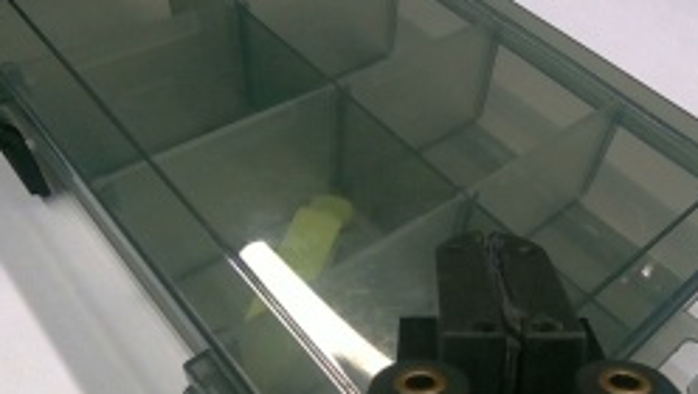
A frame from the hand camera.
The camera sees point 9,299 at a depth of 17 cm.
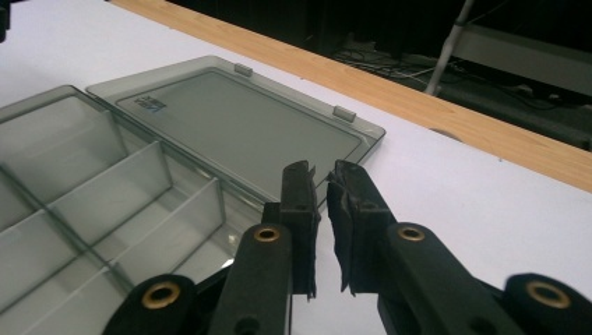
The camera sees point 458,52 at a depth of 139 cm.
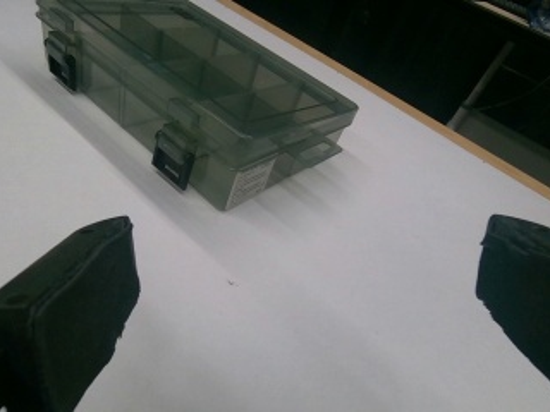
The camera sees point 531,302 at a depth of 7 cm.
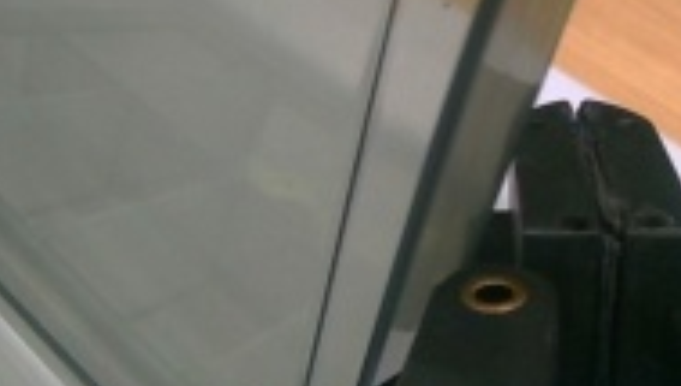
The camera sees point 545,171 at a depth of 9 cm.
